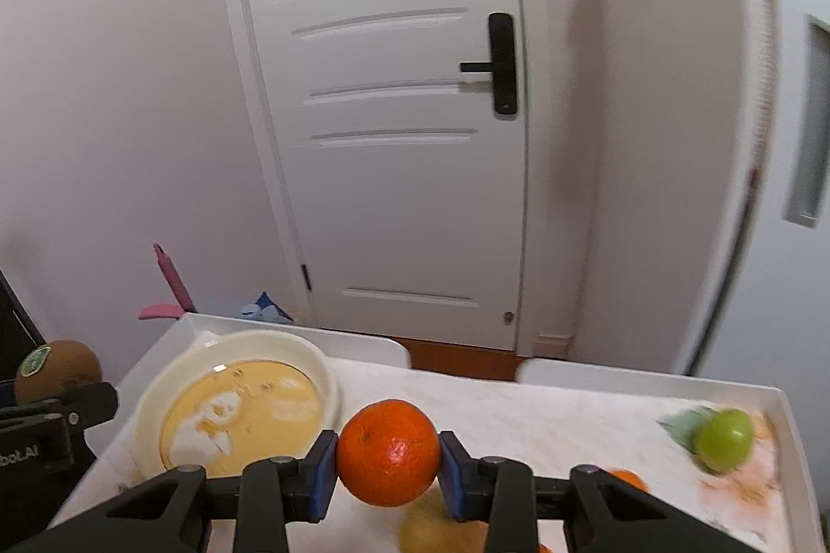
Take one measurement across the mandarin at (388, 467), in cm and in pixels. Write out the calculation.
True span ≈ 3.4 cm
Opposite edges: (388, 399), (388, 507)
Span in pixels = 507 - 399 = 108 px
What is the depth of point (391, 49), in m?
0.92
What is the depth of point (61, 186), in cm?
62.1
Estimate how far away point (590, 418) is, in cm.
33.2
